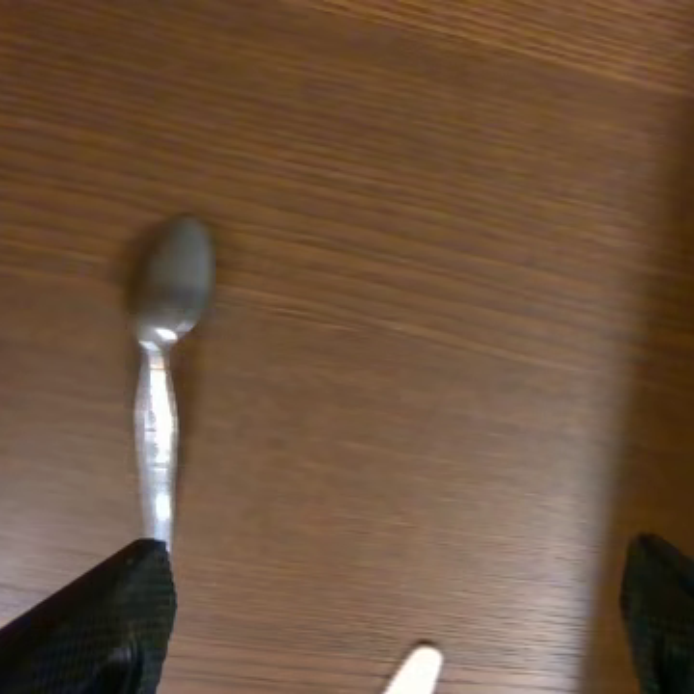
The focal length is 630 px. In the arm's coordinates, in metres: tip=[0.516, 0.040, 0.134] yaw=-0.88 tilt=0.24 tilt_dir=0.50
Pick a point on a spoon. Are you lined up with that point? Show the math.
Spoon: at (176, 278)
Going straight down, the gripper lands at: (382, 357)
Error right in the image ≈ -0.070 m
Error up in the image ≈ 0.030 m
Image right, in the arm's axes = (cos(yaw), sin(yaw)) = (cos(-0.88), sin(-0.88)) = (0.637, -0.771)
Image up, in the arm's axes = (-sin(yaw), cos(yaw)) = (0.771, 0.637)
Move = error right · image right + error up · image up = -0.070 · (0.637, -0.771) + 0.030 · (0.771, 0.637) = (-0.021, 0.073) m
New position = tip + move = (0.516, 0.040) + (-0.021, 0.073) = (0.495, 0.113) m
Distance to move = √((-0.021)² + 0.073²) = 0.076 m
Lined up (within 0.02 m)? 0.076 ≥ 0.02, so no
